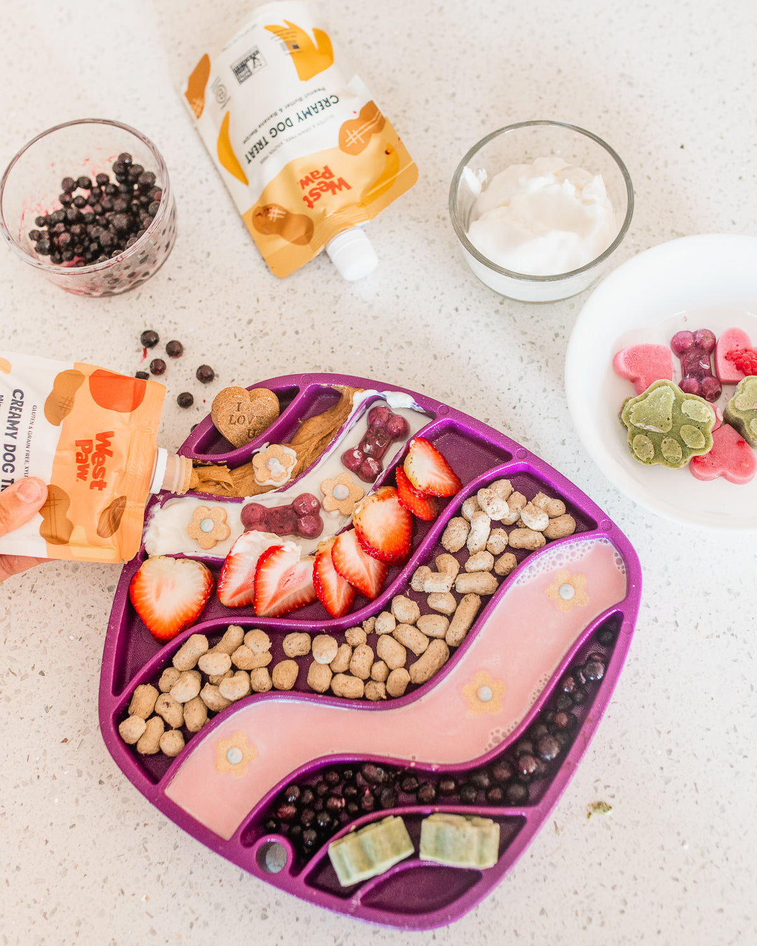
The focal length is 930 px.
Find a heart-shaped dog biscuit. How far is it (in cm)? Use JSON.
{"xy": [243, 412], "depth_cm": 46.9}
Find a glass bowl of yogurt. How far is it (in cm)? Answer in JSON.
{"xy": [540, 208], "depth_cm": 47.4}
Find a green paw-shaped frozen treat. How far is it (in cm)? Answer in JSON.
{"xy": [667, 425], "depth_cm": 44.8}
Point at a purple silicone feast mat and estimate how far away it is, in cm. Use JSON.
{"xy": [436, 714], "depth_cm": 43.4}
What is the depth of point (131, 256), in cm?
48.9
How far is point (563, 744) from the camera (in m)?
0.42
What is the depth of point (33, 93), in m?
0.56
